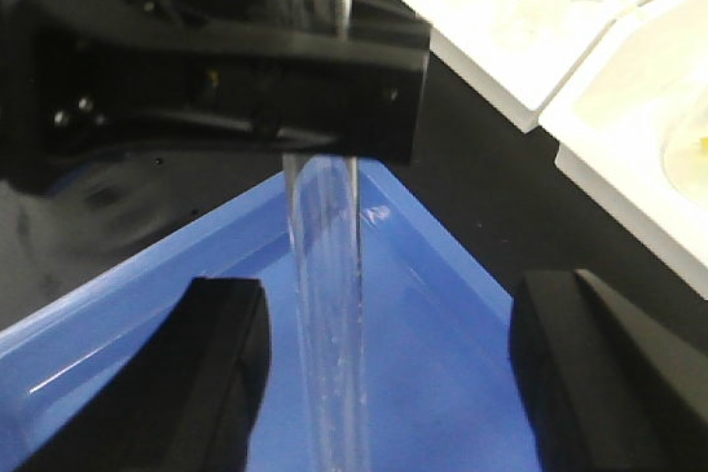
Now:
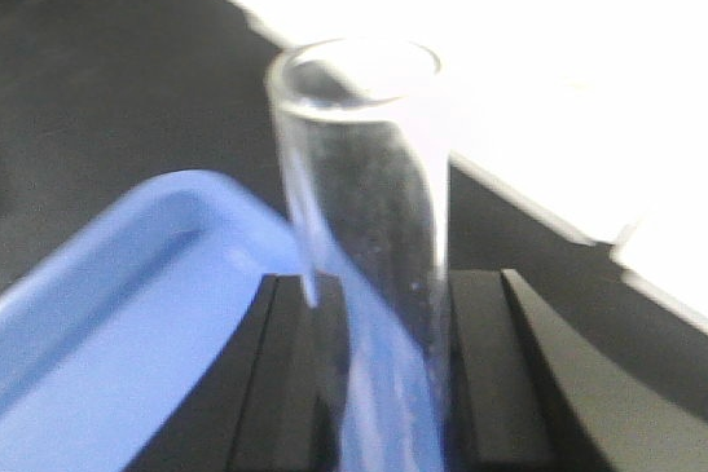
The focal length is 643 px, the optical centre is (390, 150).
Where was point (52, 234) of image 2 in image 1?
[240, 184]
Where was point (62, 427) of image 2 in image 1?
hidden
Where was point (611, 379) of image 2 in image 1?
on the gripper
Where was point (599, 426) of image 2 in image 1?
on the gripper
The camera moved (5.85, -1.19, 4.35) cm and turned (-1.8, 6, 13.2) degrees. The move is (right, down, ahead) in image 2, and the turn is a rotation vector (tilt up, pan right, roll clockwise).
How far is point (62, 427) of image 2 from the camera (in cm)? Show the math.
Same point in image 1: hidden, so can't triangulate
Depth ≈ 31.8 cm
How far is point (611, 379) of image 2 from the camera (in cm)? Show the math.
Same point in image 1: it moves with the camera, so can't triangulate
Depth ≈ 7.7 cm
